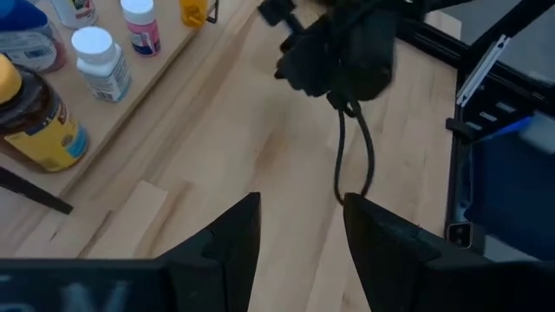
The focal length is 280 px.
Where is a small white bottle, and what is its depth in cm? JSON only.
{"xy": [102, 68], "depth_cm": 31.9}
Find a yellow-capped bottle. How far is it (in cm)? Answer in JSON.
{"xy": [43, 137], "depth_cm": 25.9}
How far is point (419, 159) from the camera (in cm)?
52.8
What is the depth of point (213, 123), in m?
0.445
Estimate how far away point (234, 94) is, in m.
0.477
